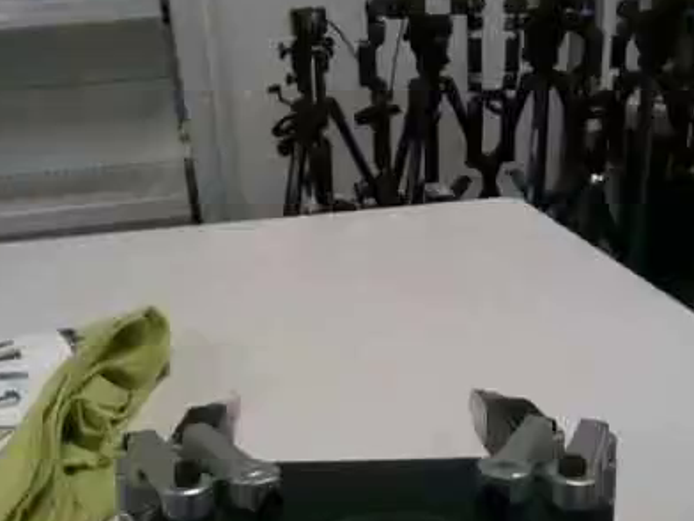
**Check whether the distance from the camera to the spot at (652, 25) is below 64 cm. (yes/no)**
no

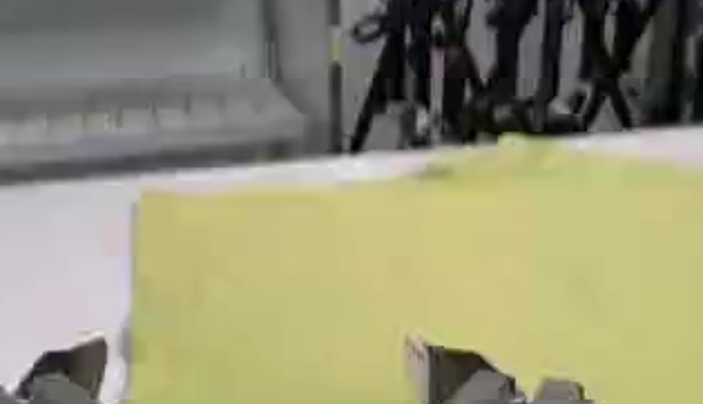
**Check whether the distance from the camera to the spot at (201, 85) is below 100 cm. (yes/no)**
no

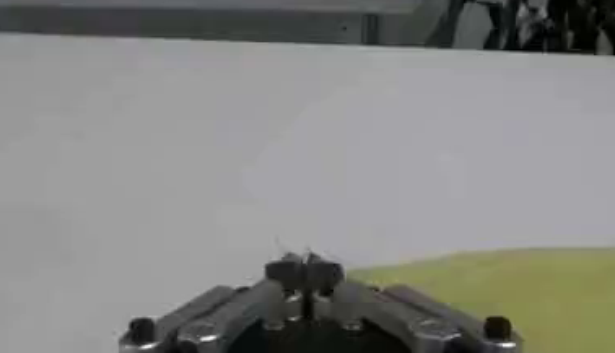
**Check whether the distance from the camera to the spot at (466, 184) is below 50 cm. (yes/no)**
yes

